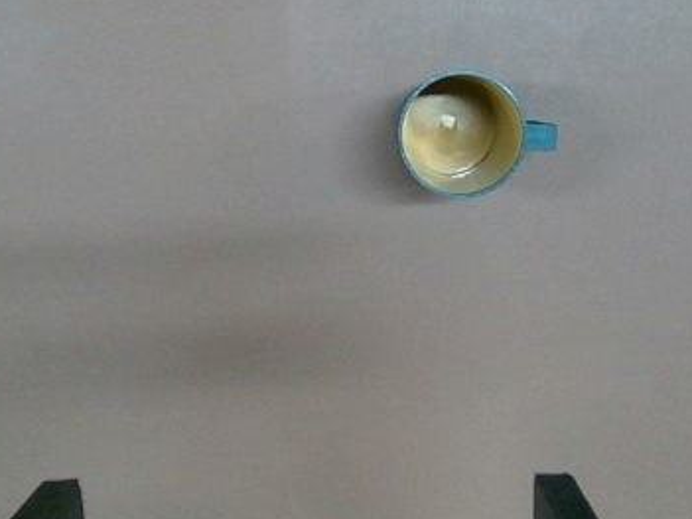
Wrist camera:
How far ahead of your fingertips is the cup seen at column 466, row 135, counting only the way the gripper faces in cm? 42.7 centimetres.
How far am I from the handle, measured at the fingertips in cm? 43.8 centimetres.
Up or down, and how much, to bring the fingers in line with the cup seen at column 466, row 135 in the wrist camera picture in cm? 6.9 centimetres up.
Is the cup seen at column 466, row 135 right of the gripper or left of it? Right.
